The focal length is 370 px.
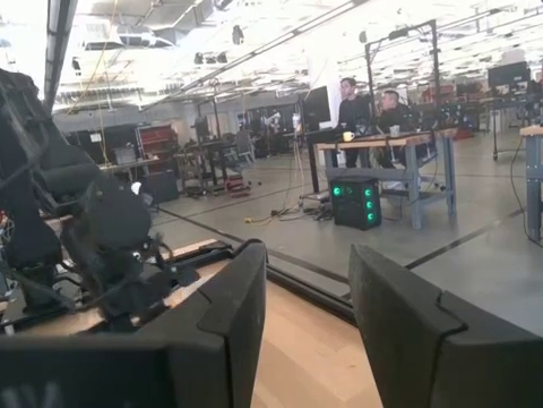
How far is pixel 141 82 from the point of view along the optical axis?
15.505ft

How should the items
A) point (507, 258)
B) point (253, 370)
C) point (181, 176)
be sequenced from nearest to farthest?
point (253, 370) → point (507, 258) → point (181, 176)

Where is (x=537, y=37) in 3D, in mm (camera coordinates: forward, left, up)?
(3393, -2515, 1564)

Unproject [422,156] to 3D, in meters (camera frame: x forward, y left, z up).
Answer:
(3.248, -1.345, 0.419)

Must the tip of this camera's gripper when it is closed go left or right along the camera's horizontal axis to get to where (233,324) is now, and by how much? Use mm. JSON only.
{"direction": "left", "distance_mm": 19}

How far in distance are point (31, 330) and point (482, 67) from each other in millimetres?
4274

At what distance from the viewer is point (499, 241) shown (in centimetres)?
268.7

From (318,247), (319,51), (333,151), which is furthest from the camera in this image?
(319,51)

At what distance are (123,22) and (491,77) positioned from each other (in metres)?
4.207

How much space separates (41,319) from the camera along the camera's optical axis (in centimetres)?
64.2

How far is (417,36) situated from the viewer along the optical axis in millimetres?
3900

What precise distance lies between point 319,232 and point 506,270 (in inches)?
63.75

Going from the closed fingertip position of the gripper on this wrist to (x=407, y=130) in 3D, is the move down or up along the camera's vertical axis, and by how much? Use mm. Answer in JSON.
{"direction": "up", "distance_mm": 692}

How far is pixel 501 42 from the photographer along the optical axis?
359.3 centimetres

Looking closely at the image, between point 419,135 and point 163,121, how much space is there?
3.224m

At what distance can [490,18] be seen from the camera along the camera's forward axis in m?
3.557

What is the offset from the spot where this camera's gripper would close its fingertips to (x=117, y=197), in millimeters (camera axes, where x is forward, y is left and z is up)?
(271, 171, 24)

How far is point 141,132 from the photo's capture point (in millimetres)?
4809

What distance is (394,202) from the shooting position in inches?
140.35

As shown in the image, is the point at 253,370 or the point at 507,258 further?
the point at 507,258

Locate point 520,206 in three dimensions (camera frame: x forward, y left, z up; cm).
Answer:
(330.1, -227.6, -2.6)

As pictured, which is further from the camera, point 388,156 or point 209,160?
point 209,160

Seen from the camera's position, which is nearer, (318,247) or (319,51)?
(318,247)

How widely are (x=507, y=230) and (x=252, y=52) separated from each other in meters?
3.509

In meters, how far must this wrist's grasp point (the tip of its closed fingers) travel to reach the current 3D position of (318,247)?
3.087

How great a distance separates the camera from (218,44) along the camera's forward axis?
4.719 m

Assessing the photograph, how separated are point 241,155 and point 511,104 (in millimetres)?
3156
